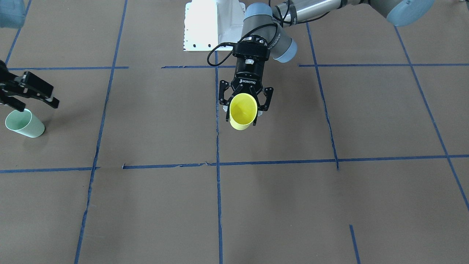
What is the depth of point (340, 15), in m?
1.14
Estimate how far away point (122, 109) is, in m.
0.90
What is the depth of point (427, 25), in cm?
114.0
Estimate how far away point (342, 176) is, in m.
0.84
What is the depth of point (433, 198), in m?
0.82
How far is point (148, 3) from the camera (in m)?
1.12
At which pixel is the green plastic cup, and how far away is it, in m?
(28, 125), 0.786 m
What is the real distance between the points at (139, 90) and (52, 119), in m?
0.31
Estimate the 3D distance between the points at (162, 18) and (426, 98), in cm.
111.4
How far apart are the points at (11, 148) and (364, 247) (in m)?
1.15
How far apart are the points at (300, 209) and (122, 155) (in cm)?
59.8
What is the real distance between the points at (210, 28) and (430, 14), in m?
1.03
